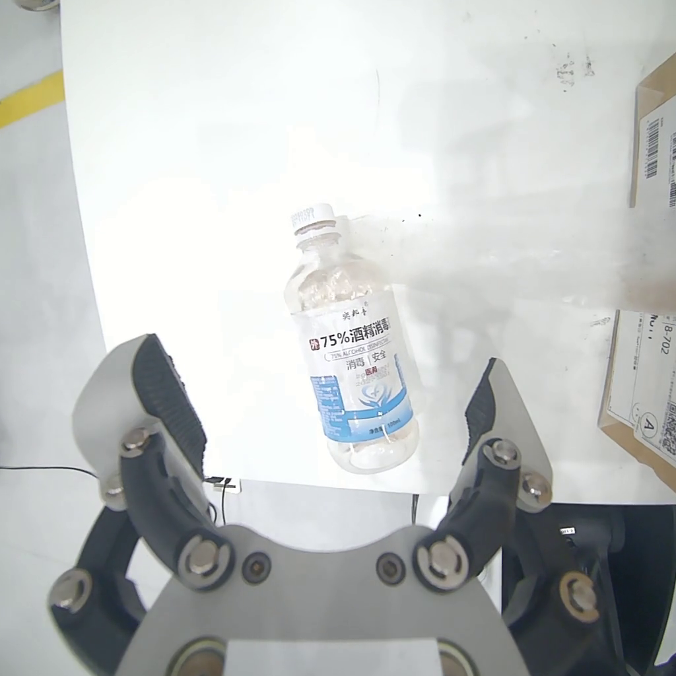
Can you tell how far the bottle is from the camera, in metres? Format: JSON
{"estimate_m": 0.185}

Jaw opening for the bottle, in metres? Format: JSON
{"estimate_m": 0.064}

how long the bottle is, in metres? Format: JSON
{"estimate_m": 0.173}

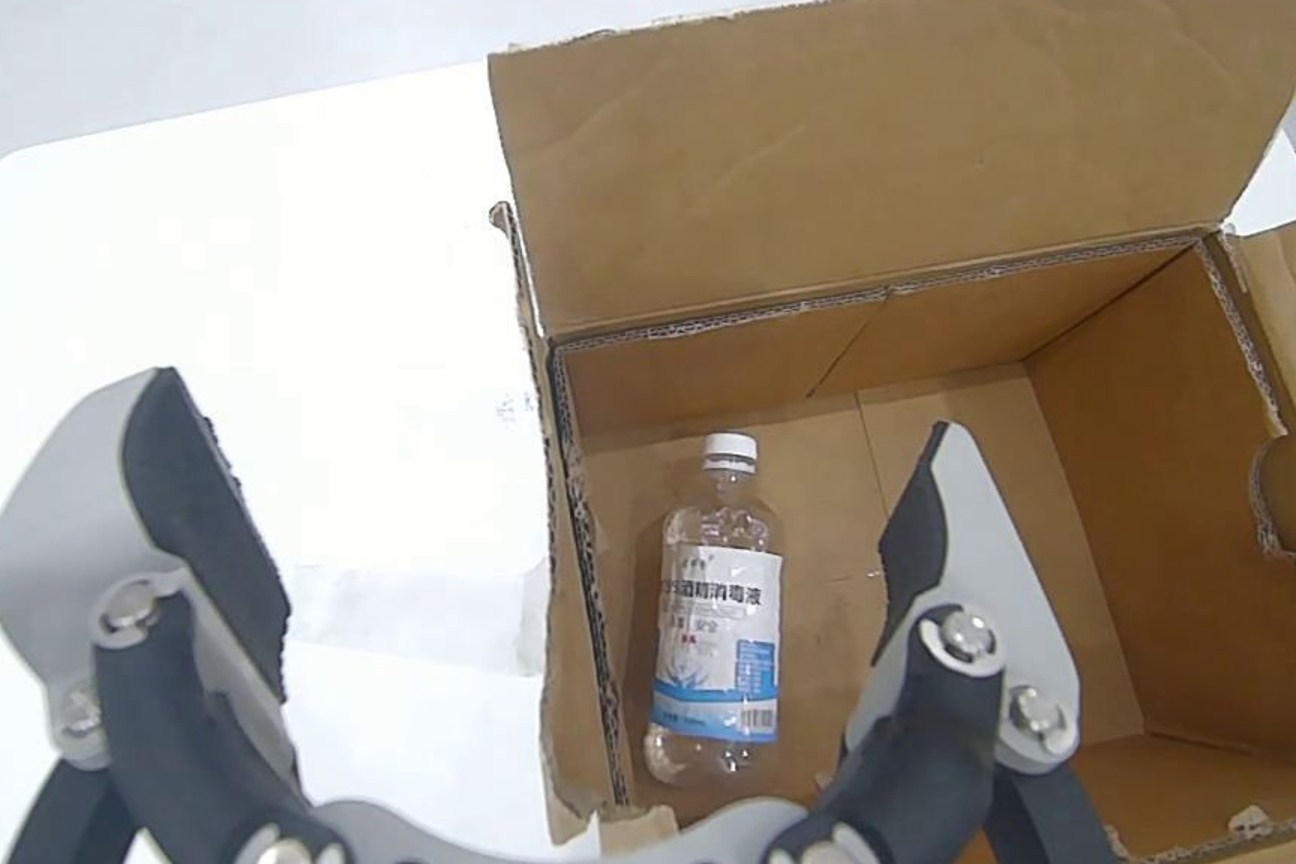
Can you tell how far the white printed label is from the camera, in metres? Format: JSON
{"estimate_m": 0.354}

Jaw opening for the white printed label, in metres? Format: JSON
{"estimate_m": 0.059}

how long the white printed label is, in metres? Format: JSON
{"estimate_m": 0.090}

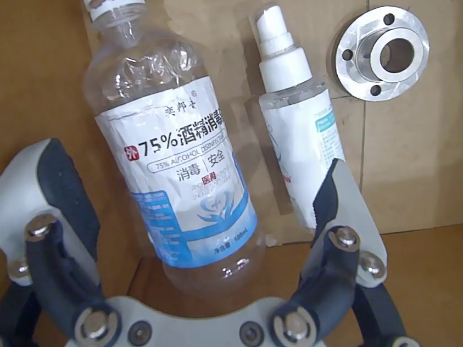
Can you tell how far the round metal flange near (x=374, y=50) is from the camera, in metres? Format: JSON
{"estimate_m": 0.148}

Jaw opening for the round metal flange near (x=374, y=50), in metres? Format: JSON
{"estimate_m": 0.060}

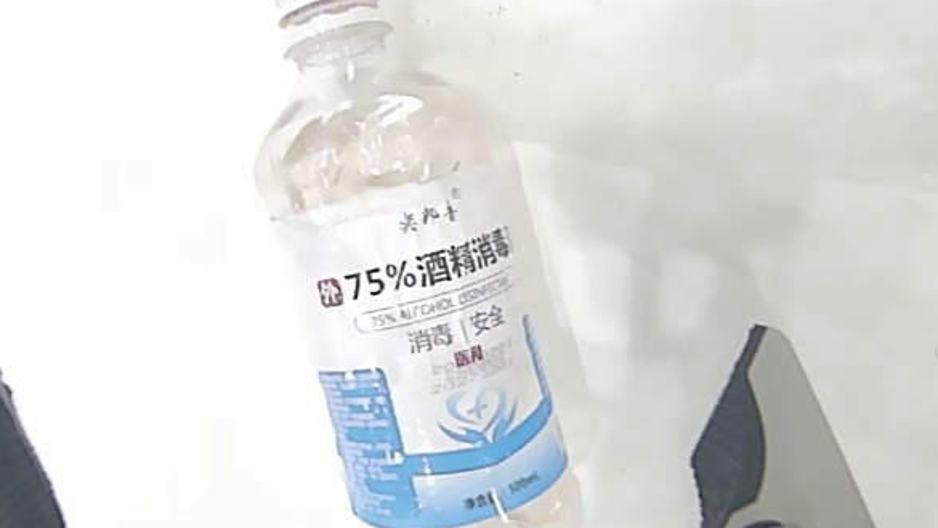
Can you tell how far the bottle is from the camera, in metres? Format: JSON
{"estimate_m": 0.186}

Jaw opening for the blue-and-white label, in metres? Format: JSON
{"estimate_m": 0.057}

